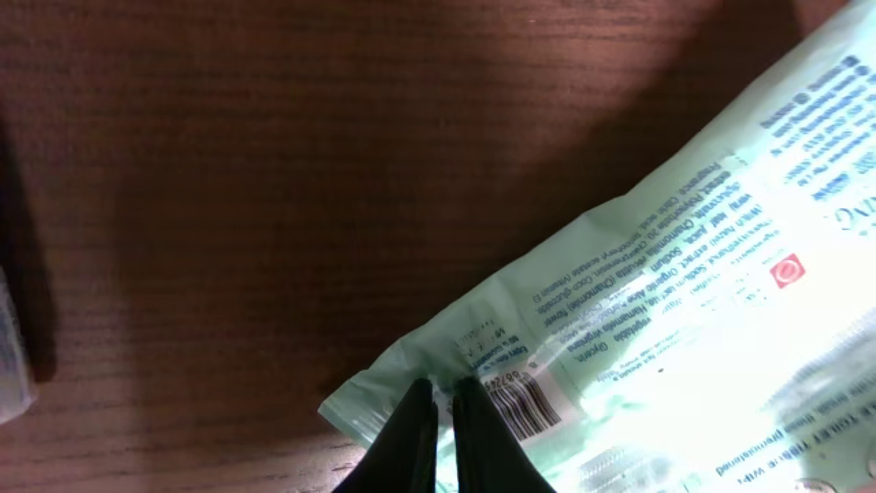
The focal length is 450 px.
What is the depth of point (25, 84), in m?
0.075
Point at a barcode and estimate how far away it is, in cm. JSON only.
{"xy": [530, 416], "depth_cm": 9.1}
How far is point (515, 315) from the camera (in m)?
0.090
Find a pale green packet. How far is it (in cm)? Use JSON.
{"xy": [671, 315], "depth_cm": 8.9}
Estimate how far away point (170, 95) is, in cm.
8.0
